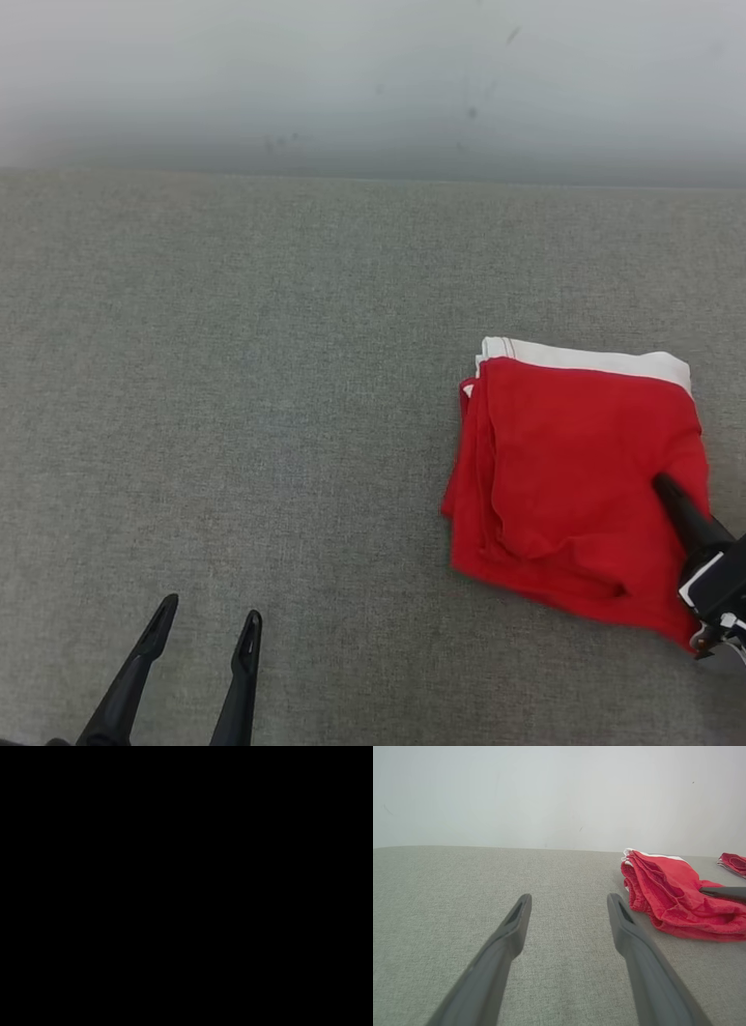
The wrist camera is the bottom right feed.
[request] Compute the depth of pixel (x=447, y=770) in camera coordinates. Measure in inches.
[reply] Depth: 19.2 in.
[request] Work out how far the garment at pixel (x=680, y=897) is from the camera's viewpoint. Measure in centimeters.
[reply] Maybe 21.5 cm.
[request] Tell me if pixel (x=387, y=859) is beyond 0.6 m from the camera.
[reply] no
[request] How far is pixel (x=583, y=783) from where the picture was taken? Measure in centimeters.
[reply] It's about 54.0 cm away.
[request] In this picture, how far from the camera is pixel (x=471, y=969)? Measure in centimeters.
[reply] 6.3 cm or so.
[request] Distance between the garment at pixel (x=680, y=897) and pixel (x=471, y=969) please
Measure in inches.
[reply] Roughly 8.9 in in a straight line.
